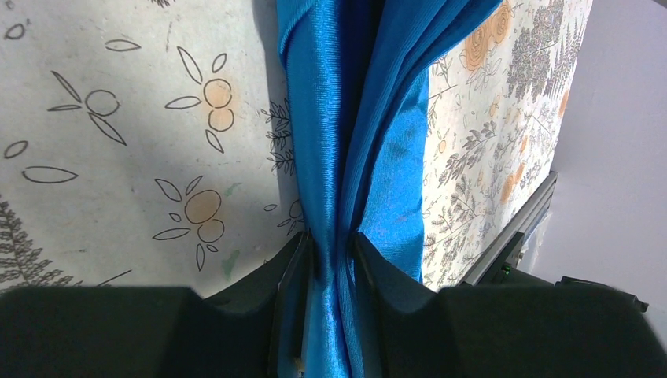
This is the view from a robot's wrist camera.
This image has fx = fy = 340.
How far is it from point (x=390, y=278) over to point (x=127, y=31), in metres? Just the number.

0.092

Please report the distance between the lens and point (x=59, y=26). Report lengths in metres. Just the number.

0.074

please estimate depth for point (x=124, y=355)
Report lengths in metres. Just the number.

0.030

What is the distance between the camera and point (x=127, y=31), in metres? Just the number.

0.083

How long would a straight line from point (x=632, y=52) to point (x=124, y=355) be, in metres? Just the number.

0.687

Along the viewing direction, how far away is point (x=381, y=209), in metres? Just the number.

0.161

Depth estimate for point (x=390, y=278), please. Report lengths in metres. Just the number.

0.090

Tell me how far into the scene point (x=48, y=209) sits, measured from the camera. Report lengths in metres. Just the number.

0.081

